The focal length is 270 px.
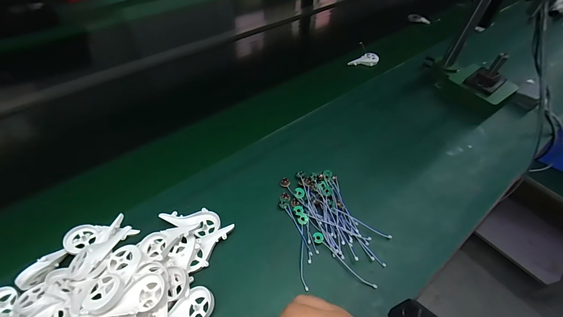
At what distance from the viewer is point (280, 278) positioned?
15.52 inches

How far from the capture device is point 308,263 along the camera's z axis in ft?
1.334

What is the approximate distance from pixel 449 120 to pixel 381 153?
224 millimetres

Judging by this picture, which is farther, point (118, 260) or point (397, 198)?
point (397, 198)

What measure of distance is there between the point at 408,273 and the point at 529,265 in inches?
43.27

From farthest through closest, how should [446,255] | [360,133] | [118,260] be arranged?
[360,133]
[446,255]
[118,260]

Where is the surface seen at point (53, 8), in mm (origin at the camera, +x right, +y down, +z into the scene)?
(-765, -505, 907)

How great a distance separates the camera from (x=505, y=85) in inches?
25.76

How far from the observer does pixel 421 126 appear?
1.986 ft

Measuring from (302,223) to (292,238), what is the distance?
30 millimetres

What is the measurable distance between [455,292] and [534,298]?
285mm

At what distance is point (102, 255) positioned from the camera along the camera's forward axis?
36.5cm

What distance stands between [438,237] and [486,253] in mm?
989

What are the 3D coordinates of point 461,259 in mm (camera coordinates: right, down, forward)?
(785, 443, 1149)

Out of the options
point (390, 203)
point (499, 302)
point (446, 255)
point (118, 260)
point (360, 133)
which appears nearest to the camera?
point (118, 260)

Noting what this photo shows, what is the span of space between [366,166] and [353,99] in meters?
0.231

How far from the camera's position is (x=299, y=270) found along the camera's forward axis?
39.9 cm

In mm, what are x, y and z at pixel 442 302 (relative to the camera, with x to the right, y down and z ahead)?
(686, 613, 1118)

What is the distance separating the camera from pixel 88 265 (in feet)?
1.166

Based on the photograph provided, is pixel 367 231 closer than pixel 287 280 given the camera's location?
No

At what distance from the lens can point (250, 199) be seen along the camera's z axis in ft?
1.554

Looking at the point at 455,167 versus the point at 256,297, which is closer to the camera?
the point at 256,297

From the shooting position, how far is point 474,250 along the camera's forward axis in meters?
1.162
